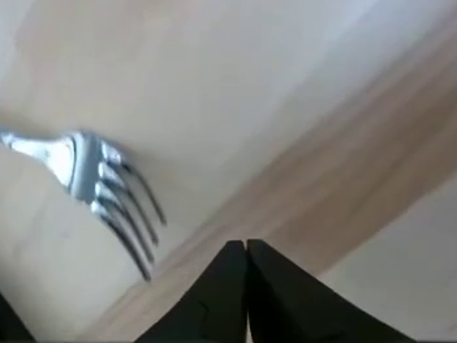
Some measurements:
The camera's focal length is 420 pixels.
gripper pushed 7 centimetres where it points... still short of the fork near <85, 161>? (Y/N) N.
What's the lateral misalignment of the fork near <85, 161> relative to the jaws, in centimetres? Left by 5.2 centimetres.
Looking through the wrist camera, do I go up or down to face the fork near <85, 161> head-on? Up.
